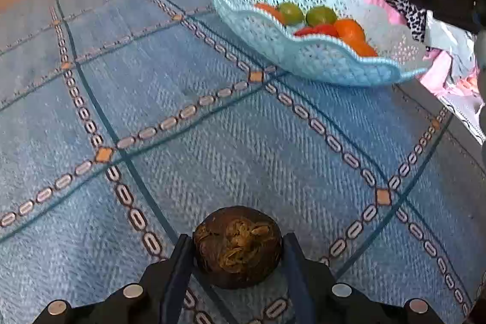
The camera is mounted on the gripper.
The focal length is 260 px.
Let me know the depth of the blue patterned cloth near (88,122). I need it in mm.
161 mm

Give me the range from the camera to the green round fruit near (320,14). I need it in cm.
23.2 cm

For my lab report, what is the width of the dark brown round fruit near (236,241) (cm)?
3.7 cm

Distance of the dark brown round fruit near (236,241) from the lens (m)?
0.103 m

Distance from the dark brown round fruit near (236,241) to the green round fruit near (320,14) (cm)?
24.8 cm

